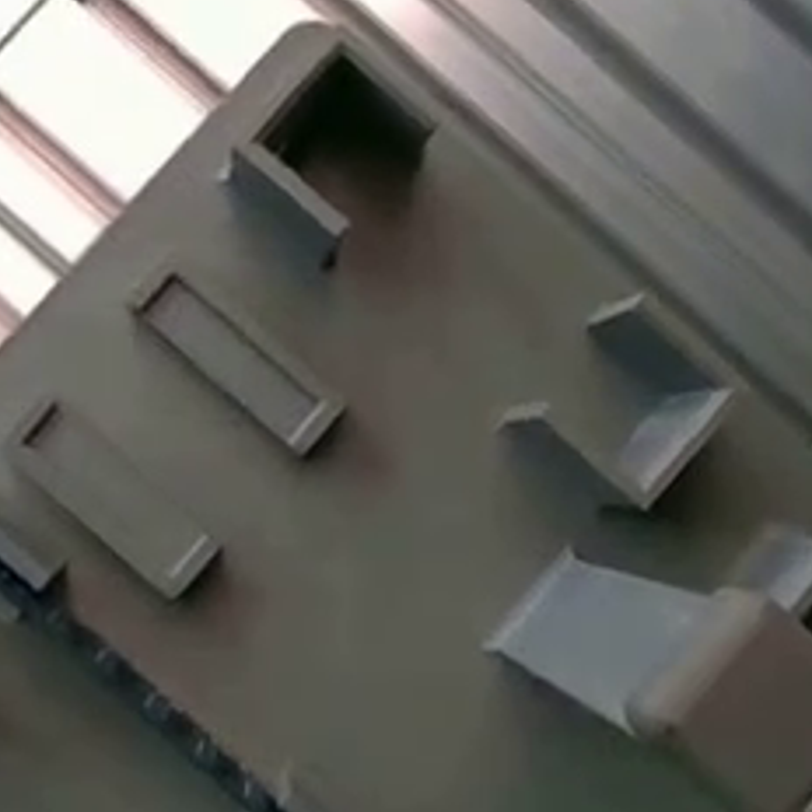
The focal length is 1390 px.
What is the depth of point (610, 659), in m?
0.260
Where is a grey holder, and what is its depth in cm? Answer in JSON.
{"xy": [715, 673], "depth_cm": 21.3}
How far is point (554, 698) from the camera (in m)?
0.352
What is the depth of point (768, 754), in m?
0.212
